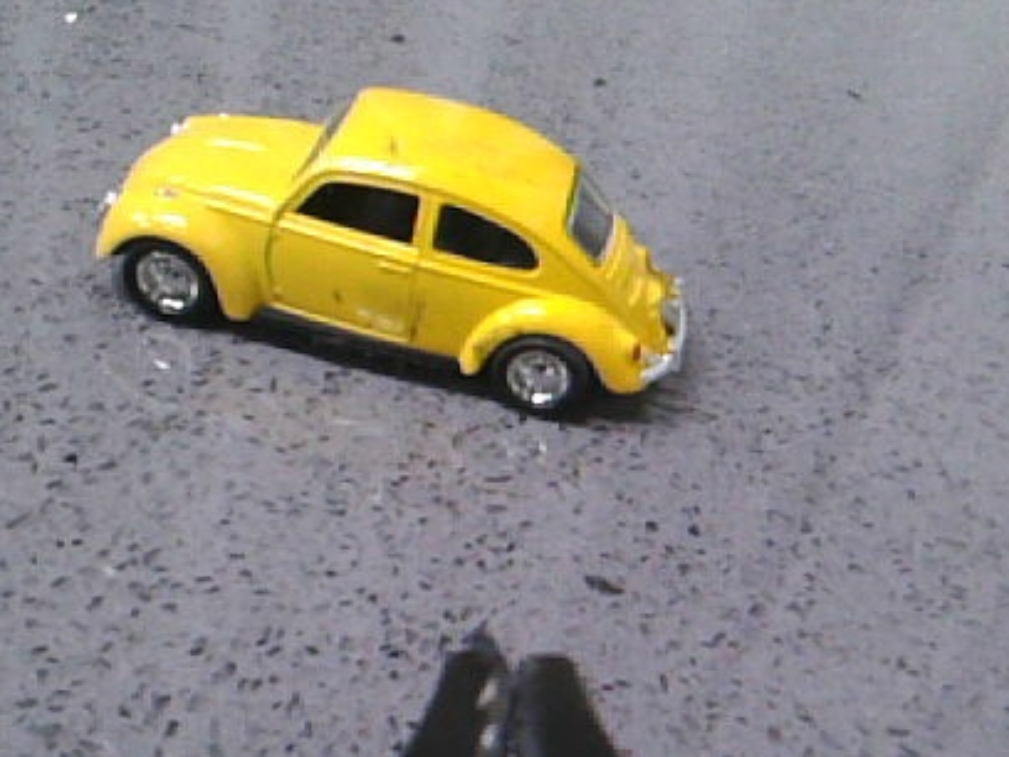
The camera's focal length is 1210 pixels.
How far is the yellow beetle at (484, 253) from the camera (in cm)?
22.3
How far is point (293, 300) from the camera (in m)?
0.22
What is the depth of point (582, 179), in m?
0.23
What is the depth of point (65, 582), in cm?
16.9
